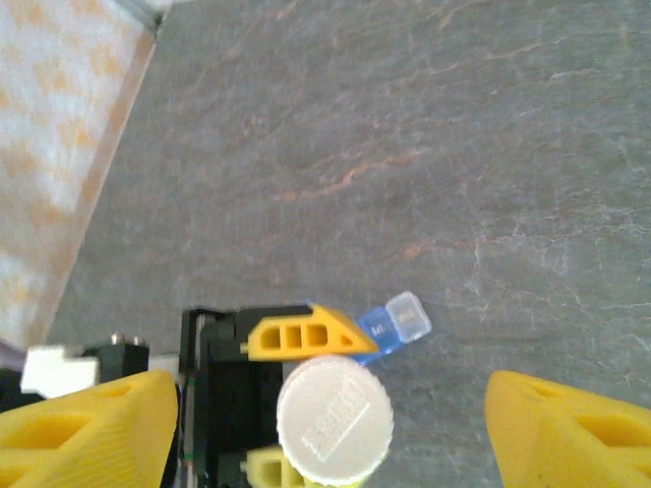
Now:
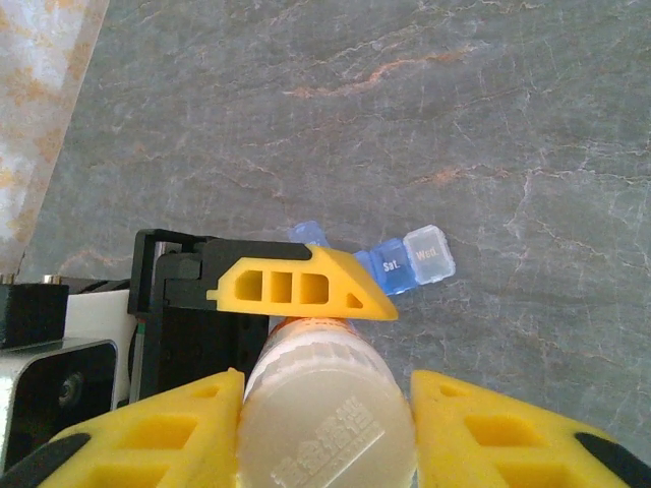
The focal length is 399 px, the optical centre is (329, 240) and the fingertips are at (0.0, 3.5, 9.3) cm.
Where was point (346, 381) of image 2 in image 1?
[342, 375]
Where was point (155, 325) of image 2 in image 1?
[202, 378]
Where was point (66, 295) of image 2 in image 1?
[148, 355]
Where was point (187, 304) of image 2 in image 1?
[227, 357]
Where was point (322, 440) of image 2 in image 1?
[331, 413]
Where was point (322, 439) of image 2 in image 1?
[331, 413]
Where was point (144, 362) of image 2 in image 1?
[195, 413]
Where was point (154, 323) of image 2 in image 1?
[201, 377]
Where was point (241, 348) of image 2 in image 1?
[263, 396]
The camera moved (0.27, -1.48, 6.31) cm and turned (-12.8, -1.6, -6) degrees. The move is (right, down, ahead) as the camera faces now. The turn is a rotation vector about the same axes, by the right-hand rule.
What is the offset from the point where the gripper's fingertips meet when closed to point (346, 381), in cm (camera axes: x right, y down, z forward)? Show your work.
Same point in image 1: (342, 375)
Lens distortion: small
Without the rotation = (342, 375) rotated by (12.8, 1.6, 6) degrees = (343, 283)
Disparity in y = 283 - 381 = -98 px
Pixels from centre = 283 - 240 = 43 px
Depth = (focal length × move down - pixels from centre × move ahead) / disparity = (399 × (-1.48) - 43 × 6.31) / (-98) = (-590.52 - 271.33) / (-98) = -861.85 / (-98) = 8.8 cm
Right of the camera = (x - centre x) × depth / focal length = (346 - 329) × 8.8 / 399 = 0.4 cm
Down from the camera = (y - centre y) × depth / focal length = (381 - 240) × 8.8 / 399 = 3.1 cm
From the fingertips = (right, down, depth) - fingertips = (0.4, 3.1, 8.8) - (0.0, 3.5, 9.3) = (0.4, -0.4, -0.5) cm
Between the fingers? yes
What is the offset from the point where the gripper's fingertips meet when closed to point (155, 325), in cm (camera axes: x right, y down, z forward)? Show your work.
Same point in image 1: (202, 378)
Lens distortion: small
Without the rotation = (202, 378) rotated by (12.8, 1.6, 6) degrees = (211, 271)
Disparity in x = 211 - 155 = 56 px
Pixels from centre = 211 - 329 = -118 px
Depth = (focal length × move right - pixels from centre × move ahead) / disparity = (399 × 0.27 - (-118) × 6.31) / 56 = (107.73 - (-744.58)) / 56 = 852.31 / 56 = 15.2 cm
Right of the camera = (x - centre x) × depth / focal length = (155 - 329) × 15.2 / 399 = -6.6 cm
Down from the camera = (y - centre y) × depth / focal length = (325 - 240) × 15.2 / 399 = 3.2 cm
From the fingertips = (right, down, depth) - fingertips = (-6.6, 3.2, 15.2) - (0.0, 3.5, 9.3) = (-6.6, -0.3, 5.9) cm
Between the fingers? no
